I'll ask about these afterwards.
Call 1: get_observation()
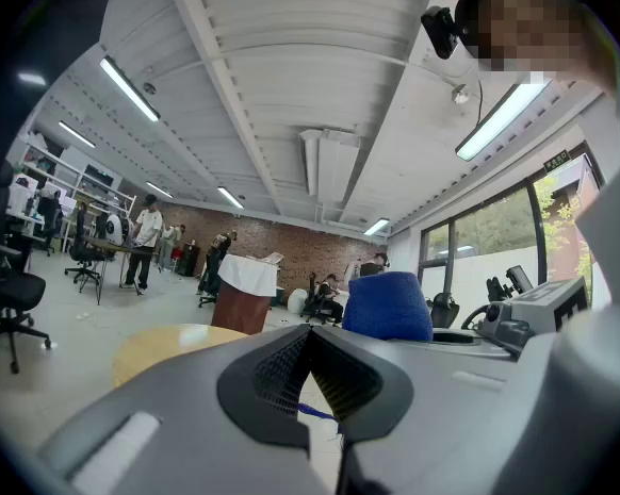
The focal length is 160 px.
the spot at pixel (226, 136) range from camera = 2.07 m
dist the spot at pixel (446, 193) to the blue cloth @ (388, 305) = 3.11 m
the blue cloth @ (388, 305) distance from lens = 0.12 m
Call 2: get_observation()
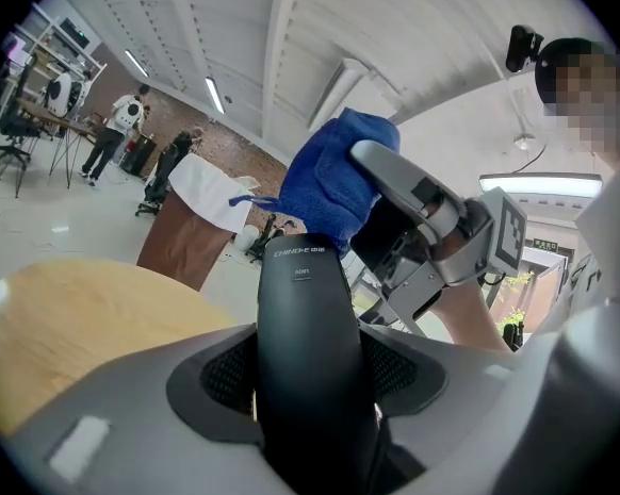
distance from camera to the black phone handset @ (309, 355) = 0.08 m
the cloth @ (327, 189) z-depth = 0.12 m
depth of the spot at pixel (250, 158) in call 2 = 3.54 m
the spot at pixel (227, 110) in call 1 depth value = 1.45 m
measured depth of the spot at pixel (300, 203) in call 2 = 0.12 m
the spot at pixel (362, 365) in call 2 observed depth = 0.08 m
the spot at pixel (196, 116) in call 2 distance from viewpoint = 2.85 m
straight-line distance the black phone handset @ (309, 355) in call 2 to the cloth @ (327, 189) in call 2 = 0.11 m
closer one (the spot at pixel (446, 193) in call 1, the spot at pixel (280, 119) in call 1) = the spot at pixel (280, 119) in call 1
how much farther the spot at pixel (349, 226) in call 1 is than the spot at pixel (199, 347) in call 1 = 3.88 m
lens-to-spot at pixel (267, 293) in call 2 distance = 0.10 m
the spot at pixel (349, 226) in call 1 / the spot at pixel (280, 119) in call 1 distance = 3.17 m
